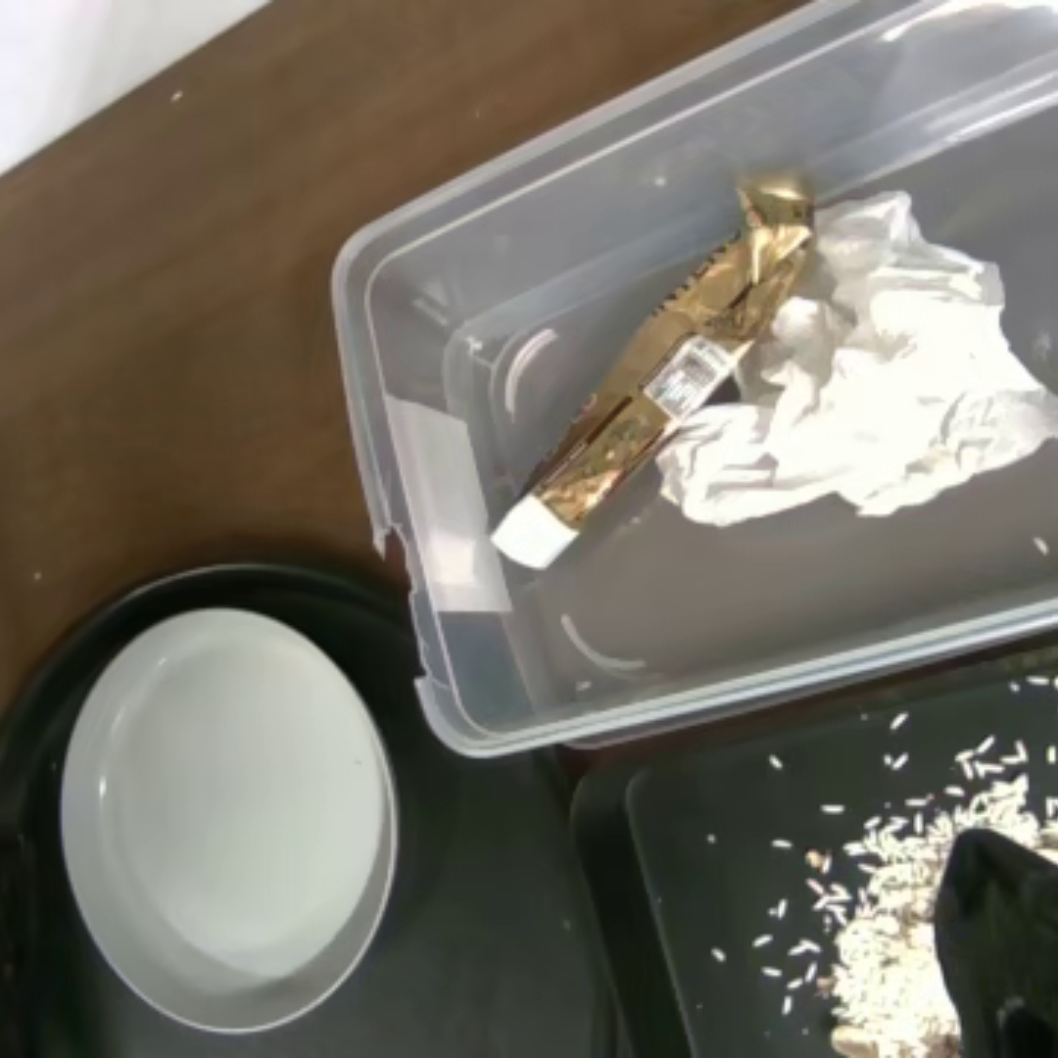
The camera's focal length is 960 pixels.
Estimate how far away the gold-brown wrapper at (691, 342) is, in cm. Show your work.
True size ≈ 14.5 cm
Edge pixels: (561, 517), (804, 192)
Apparent size = sqrt((804 - 561)^2 + (517 - 192)^2) = 406 px
Depth = focal length * true size / apparent size = 960 * 14.5 / 406 = 34.3 cm
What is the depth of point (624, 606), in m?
0.382
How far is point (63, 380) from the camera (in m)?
0.533
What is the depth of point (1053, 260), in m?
0.334
